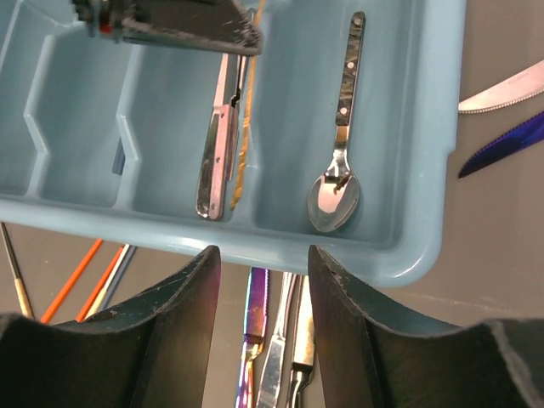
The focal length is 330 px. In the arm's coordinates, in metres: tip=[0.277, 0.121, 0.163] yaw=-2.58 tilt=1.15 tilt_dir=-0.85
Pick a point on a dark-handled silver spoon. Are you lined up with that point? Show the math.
Dark-handled silver spoon: at (336, 191)
Going straight down, the gripper lands at: (295, 263)
Offset right in the image ≈ 0.019 m
Offset up in the image ≈ 0.062 m
Image right, in the arm's axes = (cos(yaw), sin(yaw)) = (cos(-2.58), sin(-2.58)) = (-0.846, -0.533)
Image up, in the arm's axes = (-sin(yaw), cos(yaw)) = (0.533, -0.846)
Move = offset right × image right + offset up × image up = 0.019 × (-0.846, -0.533) + 0.062 × (0.533, -0.846) = (0.017, -0.063) m
Target = tip + move = (0.277, 0.121) + (0.017, -0.063) = (0.294, 0.058) m
Distance to move = √(0.017² + (-0.063)²) = 0.065 m
Lined up (within 0.02 m)? 0.065 ≥ 0.02, so no
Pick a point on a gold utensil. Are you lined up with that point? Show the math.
Gold utensil: at (243, 153)
Going straight down, the gripper lands at: (295, 263)
Offset right in the image ≈ -0.050 m
Offset up in the image ≈ 0.090 m
Image right, in the arm's axes = (cos(yaw), sin(yaw)) = (cos(-2.58), sin(-2.58)) = (-0.846, -0.533)
Image up, in the arm's axes = (-sin(yaw), cos(yaw)) = (0.533, -0.846)
Move = offset right × image right + offset up × image up = -0.050 × (-0.846, -0.533) + 0.090 × (0.533, -0.846) = (0.090, -0.049) m
Target = tip + move = (0.277, 0.121) + (0.090, -0.049) = (0.367, 0.072) m
Distance to move = √(0.090² + (-0.049)²) = 0.102 m
Lined up (within 0.02 m)? 0.102 ≥ 0.02, so no
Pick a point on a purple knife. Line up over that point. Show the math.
Purple knife: at (501, 144)
Going straight down, the gripper lands at: (295, 263)
Offset right in the image ≈ 0.148 m
Offset up in the image ≈ 0.097 m
Image right, in the arm's axes = (cos(yaw), sin(yaw)) = (cos(-2.58), sin(-2.58)) = (-0.846, -0.533)
Image up, in the arm's axes = (-sin(yaw), cos(yaw)) = (0.533, -0.846)
Move = offset right × image right + offset up × image up = 0.148 × (-0.846, -0.533) + 0.097 × (0.533, -0.846) = (-0.074, -0.161) m
Target = tip + move = (0.277, 0.121) + (-0.074, -0.161) = (0.203, -0.040) m
Distance to move = √((-0.074)² + (-0.161)²) = 0.177 m
Lined up to begin with (within 0.02 m)? 0.177 ≥ 0.02, so no
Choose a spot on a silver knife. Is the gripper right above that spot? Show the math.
Silver knife: at (501, 89)
Going straight down, the gripper lands at: (295, 263)
Offset right in the image ≈ 0.154 m
Offset up in the image ≈ 0.143 m
Image right, in the arm's axes = (cos(yaw), sin(yaw)) = (cos(-2.58), sin(-2.58)) = (-0.846, -0.533)
Image up, in the arm's axes = (-sin(yaw), cos(yaw)) = (0.533, -0.846)
Move = offset right × image right + offset up × image up = 0.154 × (-0.846, -0.533) + 0.143 × (0.533, -0.846) = (-0.054, -0.203) m
Target = tip + move = (0.277, 0.121) + (-0.054, -0.203) = (0.223, -0.082) m
Distance to move = √((-0.054)² + (-0.203)²) = 0.210 m
Lined up (within 0.02 m)? 0.210 ≥ 0.02, so no
